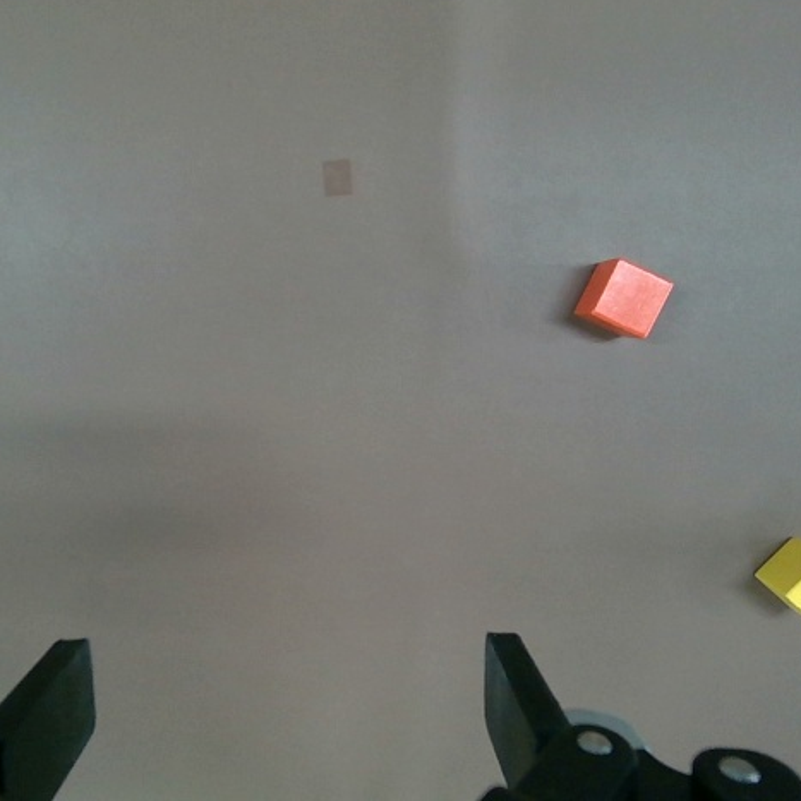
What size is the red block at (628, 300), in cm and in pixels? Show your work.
Physical size ~ 6.0 cm
Endpoints: (589, 281), (658, 315)
Size in pixels = sqrt((658 - 589)**2 + (315 - 281)**2) = 77 px
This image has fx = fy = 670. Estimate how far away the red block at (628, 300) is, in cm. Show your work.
Distance from the camera = focal length * physical size / size in pixels = 670 * 6.0 / 77 = 52.2 cm
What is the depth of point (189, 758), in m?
0.639
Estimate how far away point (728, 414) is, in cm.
57.5
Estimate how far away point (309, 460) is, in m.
0.596
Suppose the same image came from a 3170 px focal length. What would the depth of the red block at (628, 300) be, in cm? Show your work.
Distance from the camera = focal length * physical size / size in pixels = 3170 * 6.0 / 77 = 247.0 cm
